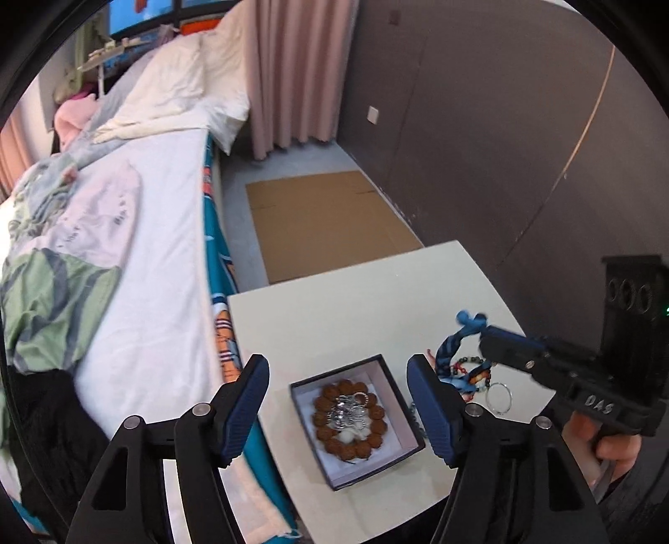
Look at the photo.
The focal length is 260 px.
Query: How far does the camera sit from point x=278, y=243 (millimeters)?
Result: Approximately 1032mm
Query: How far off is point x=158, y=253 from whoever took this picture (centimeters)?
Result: Approximately 37.3cm
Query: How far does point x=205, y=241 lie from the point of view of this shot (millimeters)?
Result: Approximately 413mm
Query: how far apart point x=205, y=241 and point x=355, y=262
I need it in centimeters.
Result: Approximately 68.9cm
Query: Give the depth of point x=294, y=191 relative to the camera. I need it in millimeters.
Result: Approximately 1246mm
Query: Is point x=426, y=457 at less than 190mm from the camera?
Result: No
